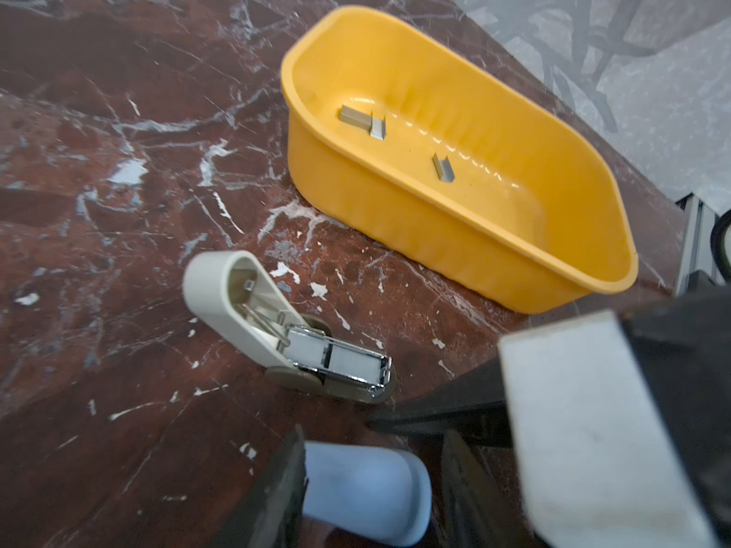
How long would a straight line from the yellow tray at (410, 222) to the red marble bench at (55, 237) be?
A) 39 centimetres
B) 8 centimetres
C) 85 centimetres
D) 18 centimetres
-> D
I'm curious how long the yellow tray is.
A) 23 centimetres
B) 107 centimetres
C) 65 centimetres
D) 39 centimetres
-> A
